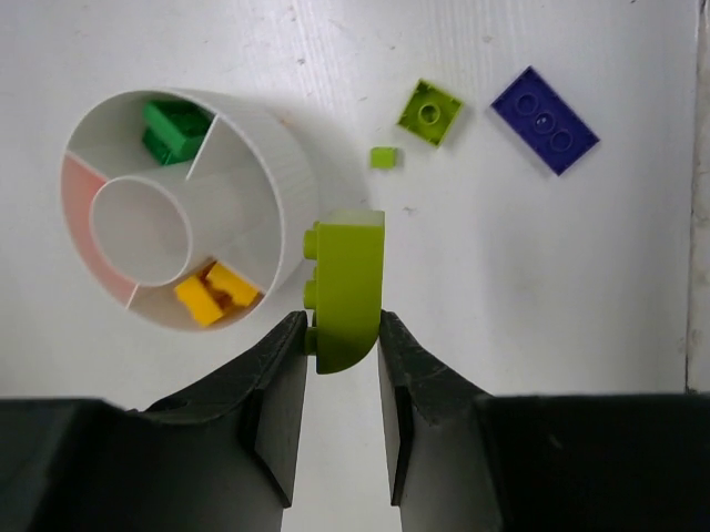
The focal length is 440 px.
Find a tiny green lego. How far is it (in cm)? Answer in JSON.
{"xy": [429, 113], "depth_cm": 28.4}
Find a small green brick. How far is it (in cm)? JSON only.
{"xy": [383, 157], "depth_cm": 29.3}
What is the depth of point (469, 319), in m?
0.336
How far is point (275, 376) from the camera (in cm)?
8.9
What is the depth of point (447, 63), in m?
0.279
